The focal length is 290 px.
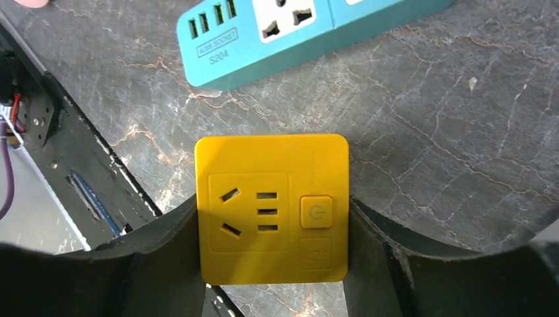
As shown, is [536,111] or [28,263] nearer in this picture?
[28,263]

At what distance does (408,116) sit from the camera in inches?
6.10

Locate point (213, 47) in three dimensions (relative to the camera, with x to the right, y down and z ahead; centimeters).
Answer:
(-3.9, -6.9, 17.5)

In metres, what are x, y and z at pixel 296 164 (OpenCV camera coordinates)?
(0.007, 0.002, 0.108)

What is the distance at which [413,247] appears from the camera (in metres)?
0.070

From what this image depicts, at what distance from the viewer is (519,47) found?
5.10 inches

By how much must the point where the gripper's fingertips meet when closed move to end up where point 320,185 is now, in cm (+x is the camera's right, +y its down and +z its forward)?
(1.8, -0.7, -4.1)

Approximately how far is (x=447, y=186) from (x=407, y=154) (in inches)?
1.01

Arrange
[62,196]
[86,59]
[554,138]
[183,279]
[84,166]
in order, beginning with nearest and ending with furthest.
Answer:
[183,279]
[554,138]
[86,59]
[84,166]
[62,196]

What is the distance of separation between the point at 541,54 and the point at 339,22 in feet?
0.298

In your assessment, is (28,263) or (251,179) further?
(251,179)

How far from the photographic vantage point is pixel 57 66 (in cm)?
32.4

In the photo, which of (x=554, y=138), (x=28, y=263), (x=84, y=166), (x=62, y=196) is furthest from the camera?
(x=62, y=196)

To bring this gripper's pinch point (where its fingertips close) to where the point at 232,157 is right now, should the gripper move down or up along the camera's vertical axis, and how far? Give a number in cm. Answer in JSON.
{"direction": "up", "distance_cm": 1.7}

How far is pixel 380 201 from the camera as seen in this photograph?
16.7cm

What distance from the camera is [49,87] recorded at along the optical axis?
1.085 ft

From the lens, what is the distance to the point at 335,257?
0.363 ft

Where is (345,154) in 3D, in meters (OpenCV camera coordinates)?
(0.026, -0.002, 0.108)

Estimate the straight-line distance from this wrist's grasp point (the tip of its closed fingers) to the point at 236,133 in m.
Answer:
0.078

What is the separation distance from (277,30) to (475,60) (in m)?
0.101

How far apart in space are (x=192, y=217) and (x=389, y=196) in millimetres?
114

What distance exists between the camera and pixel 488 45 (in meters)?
0.135

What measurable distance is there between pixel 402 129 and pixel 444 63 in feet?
0.125

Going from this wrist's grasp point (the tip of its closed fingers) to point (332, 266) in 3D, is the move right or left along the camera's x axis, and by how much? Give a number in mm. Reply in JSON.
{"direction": "right", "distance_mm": 23}

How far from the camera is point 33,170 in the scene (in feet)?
1.232

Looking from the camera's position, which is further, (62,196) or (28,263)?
(62,196)

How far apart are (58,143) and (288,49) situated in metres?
0.324
